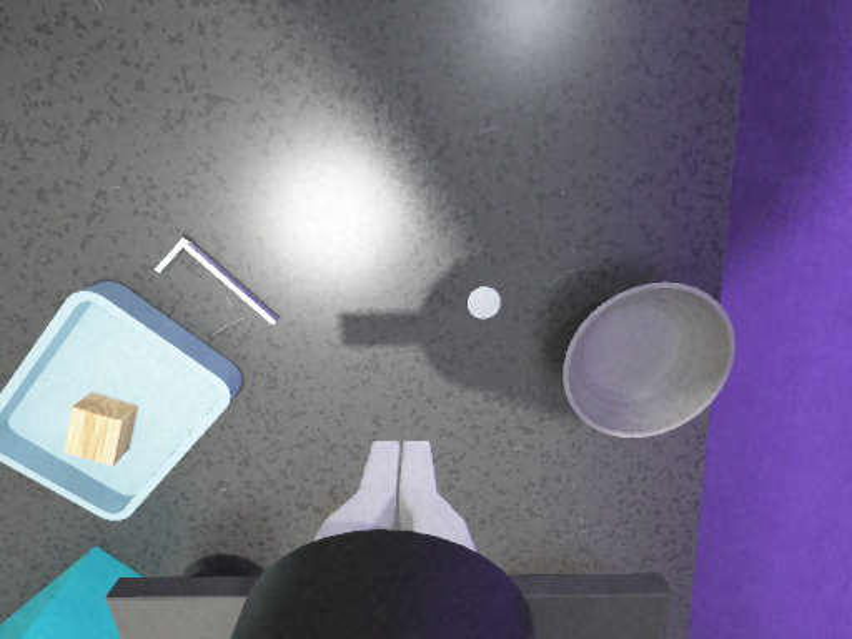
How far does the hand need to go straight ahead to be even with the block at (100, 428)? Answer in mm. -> 91 mm
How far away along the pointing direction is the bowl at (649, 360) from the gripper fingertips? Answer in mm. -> 119 mm
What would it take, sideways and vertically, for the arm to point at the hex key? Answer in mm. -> 108 mm to the left; 42 mm up
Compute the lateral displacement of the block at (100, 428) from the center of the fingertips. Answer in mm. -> 183 mm to the left
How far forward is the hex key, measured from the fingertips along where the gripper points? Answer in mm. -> 110 mm
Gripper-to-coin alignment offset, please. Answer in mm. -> 42 mm to the right; 20 mm up
